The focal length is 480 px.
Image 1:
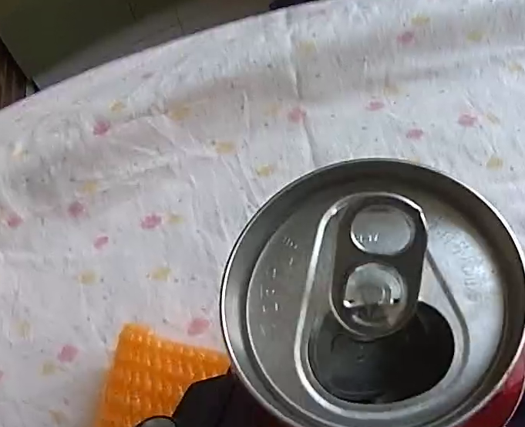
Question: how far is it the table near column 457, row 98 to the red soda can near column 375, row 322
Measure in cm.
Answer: 18.9cm

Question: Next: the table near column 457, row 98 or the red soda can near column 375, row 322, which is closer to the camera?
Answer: the red soda can

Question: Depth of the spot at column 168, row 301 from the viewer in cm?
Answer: 20.8cm

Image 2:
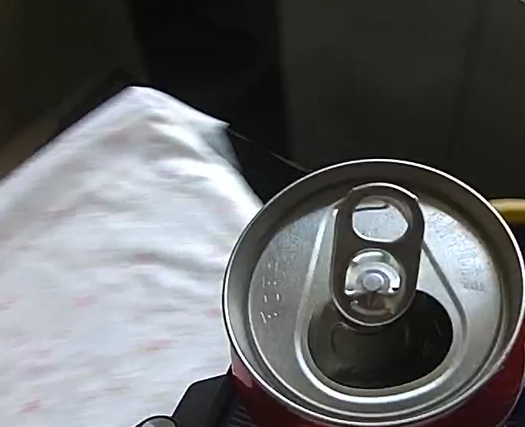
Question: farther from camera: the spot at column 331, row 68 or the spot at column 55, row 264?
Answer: the spot at column 331, row 68

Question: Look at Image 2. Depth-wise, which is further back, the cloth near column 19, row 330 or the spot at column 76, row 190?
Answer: the spot at column 76, row 190

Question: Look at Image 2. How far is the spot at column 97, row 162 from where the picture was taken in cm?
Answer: 37.6cm

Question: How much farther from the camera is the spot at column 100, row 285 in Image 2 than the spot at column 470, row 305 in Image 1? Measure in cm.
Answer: 24.6cm

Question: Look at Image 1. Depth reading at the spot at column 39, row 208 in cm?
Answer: 24.4cm

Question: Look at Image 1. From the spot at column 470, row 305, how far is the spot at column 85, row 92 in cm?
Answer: 24.8cm

